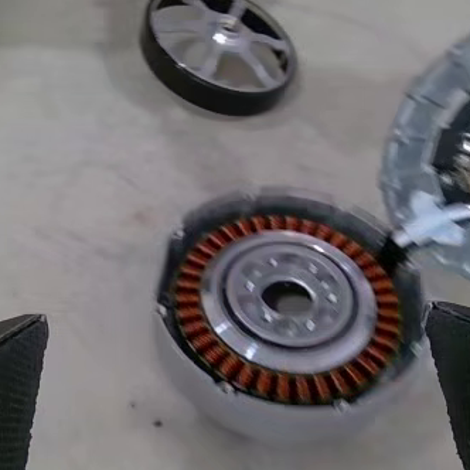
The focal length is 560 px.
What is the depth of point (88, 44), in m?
0.33
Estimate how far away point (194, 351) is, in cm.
18.0
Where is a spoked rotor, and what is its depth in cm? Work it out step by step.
Location: (215, 48)
Opposite edges: (146, 7), (285, 91)
Span in pixels = √((285 − 146)² + (91 − 7)²) = 162 px
Physical span ≈ 8.3 cm
Distance = focal length × physical span ÷ span in pixels = 560 × 8.3 ÷ 162 = 28.7 cm
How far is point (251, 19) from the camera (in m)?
0.31
